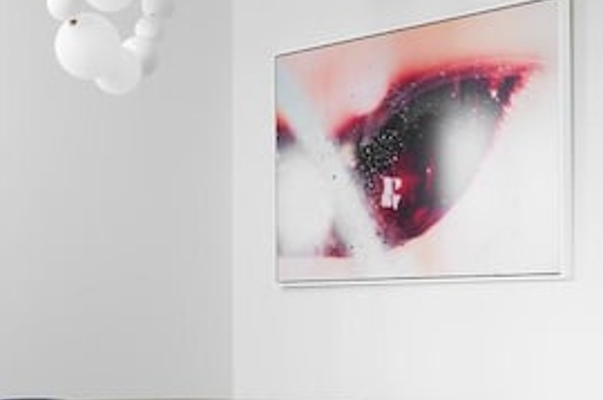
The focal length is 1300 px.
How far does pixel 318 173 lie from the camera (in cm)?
517

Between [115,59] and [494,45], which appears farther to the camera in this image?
[494,45]

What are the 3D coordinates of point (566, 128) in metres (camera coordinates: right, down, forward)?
(0.88, -0.24, 4.33)

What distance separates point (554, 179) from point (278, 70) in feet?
4.81

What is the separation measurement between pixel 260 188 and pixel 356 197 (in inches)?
22.6

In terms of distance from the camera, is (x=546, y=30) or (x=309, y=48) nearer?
(x=546, y=30)

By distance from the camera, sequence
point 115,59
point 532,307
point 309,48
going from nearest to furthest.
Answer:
point 115,59 < point 532,307 < point 309,48

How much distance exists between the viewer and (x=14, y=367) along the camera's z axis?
4.72 meters

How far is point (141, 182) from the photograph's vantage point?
5.20 m

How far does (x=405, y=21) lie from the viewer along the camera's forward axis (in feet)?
16.2

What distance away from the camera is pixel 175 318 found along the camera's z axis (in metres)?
5.28

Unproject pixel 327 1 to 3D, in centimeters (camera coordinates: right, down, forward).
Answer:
(10, -79, 524)

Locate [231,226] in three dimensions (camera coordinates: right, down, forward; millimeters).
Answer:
(-299, 115, 5521)

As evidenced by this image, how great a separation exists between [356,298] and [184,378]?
0.82m

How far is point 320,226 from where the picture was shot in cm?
514

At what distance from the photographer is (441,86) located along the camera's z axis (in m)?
4.75

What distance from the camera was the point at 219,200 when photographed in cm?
549

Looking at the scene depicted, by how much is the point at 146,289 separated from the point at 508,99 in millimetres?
1647

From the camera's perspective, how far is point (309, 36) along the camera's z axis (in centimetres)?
530

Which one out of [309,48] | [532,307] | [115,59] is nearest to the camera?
[115,59]

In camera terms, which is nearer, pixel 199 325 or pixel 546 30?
pixel 546 30

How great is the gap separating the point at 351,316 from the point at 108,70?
1880mm

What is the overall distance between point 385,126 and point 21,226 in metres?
1.40
